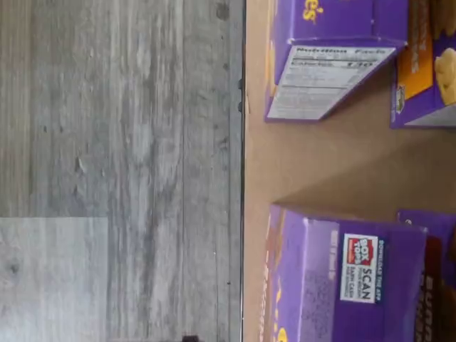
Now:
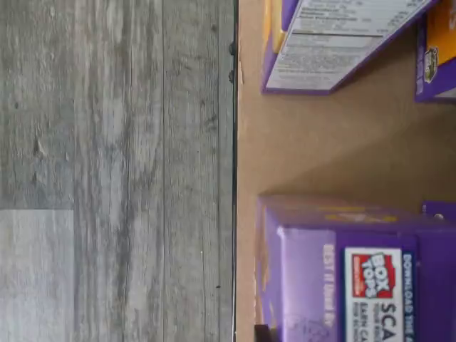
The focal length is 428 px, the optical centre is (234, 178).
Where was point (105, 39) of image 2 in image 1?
[136, 75]
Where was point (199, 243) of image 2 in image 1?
[212, 245]
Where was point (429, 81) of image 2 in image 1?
[399, 112]
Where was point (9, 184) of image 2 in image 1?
[54, 195]
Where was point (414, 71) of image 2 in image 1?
[389, 103]
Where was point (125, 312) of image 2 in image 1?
[150, 304]
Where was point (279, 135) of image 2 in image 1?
[279, 155]
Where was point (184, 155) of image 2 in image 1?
[200, 171]
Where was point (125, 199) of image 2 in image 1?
[151, 208]
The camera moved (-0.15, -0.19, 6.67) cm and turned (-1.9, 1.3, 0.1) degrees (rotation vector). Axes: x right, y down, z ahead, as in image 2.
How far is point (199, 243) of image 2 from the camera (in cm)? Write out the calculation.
Same point in image 1: (212, 245)
Lens distortion: small
Without the rotation = (212, 245) rotated by (1.9, -1.3, -0.1) degrees = (202, 231)
Shift in y = 231 - 243 = -12 px
Pixels from centre = 231 - 178 = 53 px
Depth = (focal length * move down - pixels from centre * move ahead) / shift = (428 * (-0.19) - 53 * 6.67) / (-12) = (-81.32 - 353.51) / (-12) = -434.83 / (-12) = 36.2 cm
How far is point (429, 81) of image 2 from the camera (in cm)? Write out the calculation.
Same point in image 1: (399, 112)
Lens distortion: small
Without the rotation = (399, 112) rotated by (1.9, -1.3, -0.1) degrees = (389, 98)
Shift in x = 389 - 429 = -40 px
Pixels from centre = 389 - 234 = 155 px
Depth = (focal length * move right - pixels from centre * move ahead) / shift = (428 * (-0.15) - 155 * 6.67) / (-40) = (-64.2 - 1033.85) / (-40) = -1098.05 / (-40) = 27.5 cm
